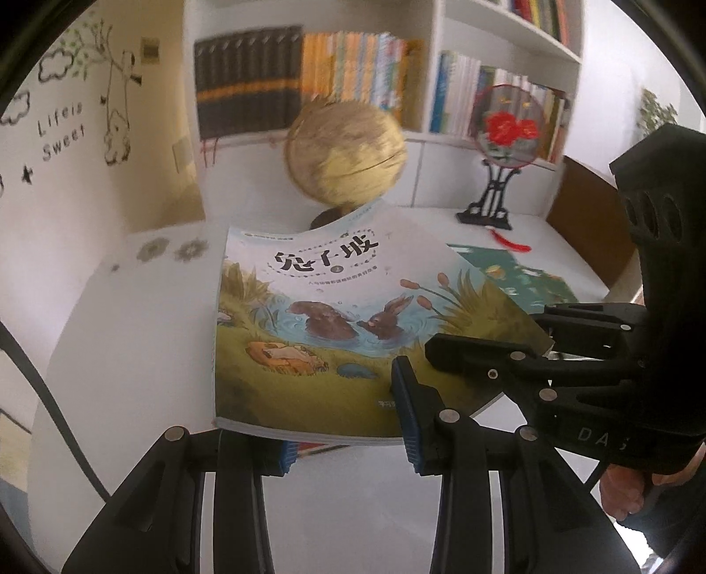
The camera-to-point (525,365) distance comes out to 0.090 metres.
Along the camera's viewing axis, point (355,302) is 0.171 metres out.
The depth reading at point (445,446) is 0.067 metres.
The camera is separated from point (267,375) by 0.093 metres.
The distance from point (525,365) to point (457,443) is 0.050 metres.
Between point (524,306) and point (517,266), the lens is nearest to point (524,306).
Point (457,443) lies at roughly 0.063 metres from the camera.
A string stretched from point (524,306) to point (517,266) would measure 0.108 metres.
